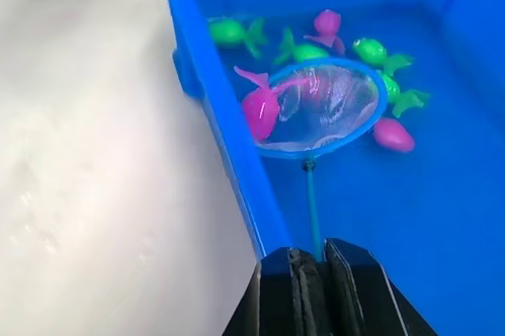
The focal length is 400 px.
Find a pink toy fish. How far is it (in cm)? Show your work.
Location: (392, 136)
Edge pixels: (383, 146), (403, 127)
Size in pixels = √((403 − 383)² + (146 − 127)²) = 28 px
Physical size ≈ 1.6 cm
Depth = focal length × physical size / size in pixels = 400 × 1.6 / 28 = 22.9 cm
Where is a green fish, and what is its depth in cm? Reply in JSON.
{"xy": [228, 31], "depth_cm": 24.5}
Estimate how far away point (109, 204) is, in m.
0.215
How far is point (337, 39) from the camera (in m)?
0.260
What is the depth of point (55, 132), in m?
0.237
